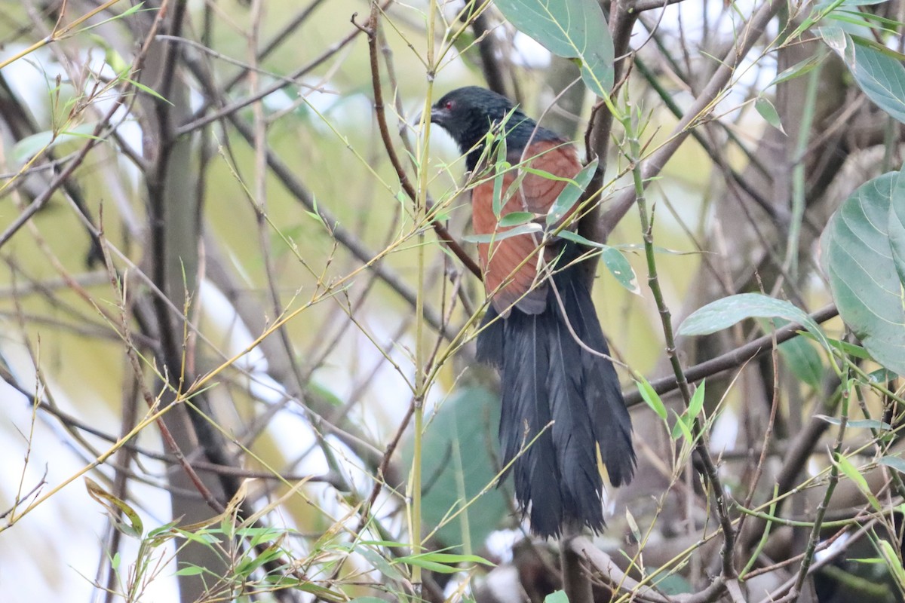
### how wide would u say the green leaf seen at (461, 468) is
3.2 inches

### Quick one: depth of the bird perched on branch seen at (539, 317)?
42.9 inches

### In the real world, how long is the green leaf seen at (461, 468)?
6.0 inches

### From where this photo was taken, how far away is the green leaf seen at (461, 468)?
44.3 inches

